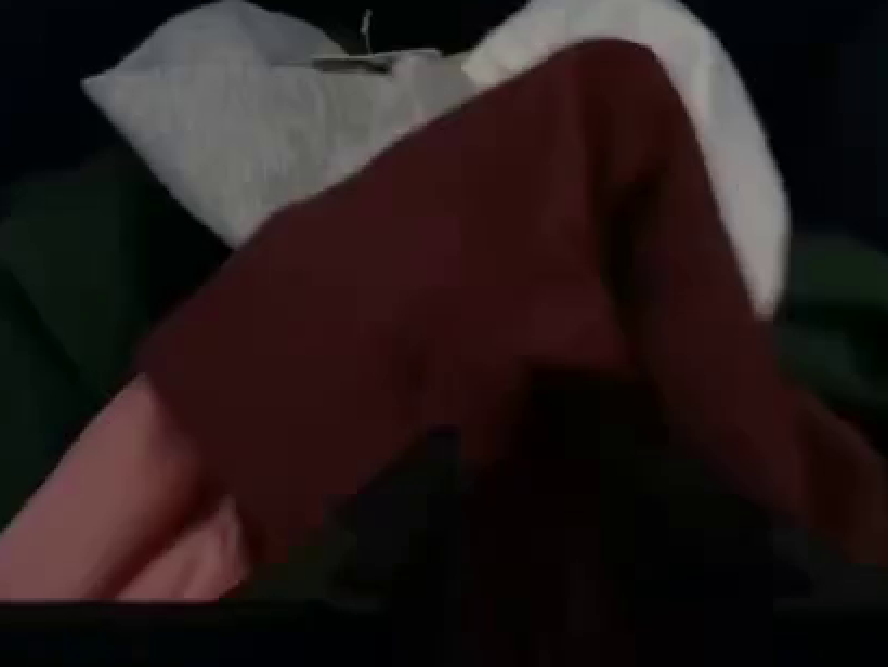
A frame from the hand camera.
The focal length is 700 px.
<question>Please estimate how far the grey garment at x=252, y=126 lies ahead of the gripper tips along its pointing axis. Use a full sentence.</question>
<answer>Along the tool axis, the grey garment at x=252, y=126 sits beyond the tool tip by 53 mm.</answer>
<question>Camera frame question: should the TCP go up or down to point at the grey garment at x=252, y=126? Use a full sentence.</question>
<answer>Going by the hand-eye camera, the hand must shift toward the grey garment at x=252, y=126 up.</answer>
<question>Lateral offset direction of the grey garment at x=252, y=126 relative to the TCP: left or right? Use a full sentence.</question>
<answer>Aligning the TCP with the grey garment at x=252, y=126 requires a shift to the left.</answer>
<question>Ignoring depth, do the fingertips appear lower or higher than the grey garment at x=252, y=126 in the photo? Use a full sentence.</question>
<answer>The fingertips are lower in the photo.</answer>
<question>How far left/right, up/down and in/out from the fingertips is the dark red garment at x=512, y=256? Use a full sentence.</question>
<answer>In the tool frame, the dark red garment at x=512, y=256 is offset from the fingertips by 3 mm to the left, 30 mm up and 10 mm forward.</answer>
